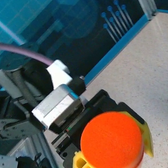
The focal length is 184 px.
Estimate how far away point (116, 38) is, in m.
0.823
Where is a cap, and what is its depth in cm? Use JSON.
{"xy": [111, 140], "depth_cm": 14.4}
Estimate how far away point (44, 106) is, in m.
0.167
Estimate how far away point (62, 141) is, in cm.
22.5
